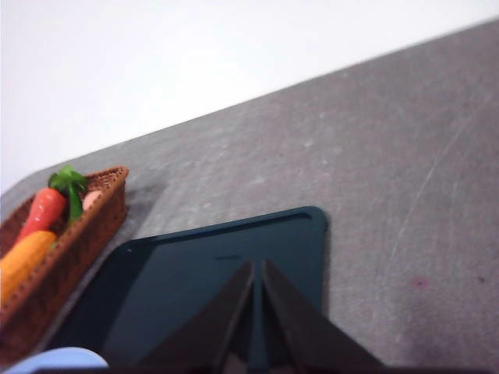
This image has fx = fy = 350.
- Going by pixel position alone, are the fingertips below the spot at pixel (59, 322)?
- No.
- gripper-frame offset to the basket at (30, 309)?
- Left: 215 mm / down: 159 mm / forward: 166 mm.
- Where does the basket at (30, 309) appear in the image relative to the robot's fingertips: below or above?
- Below.
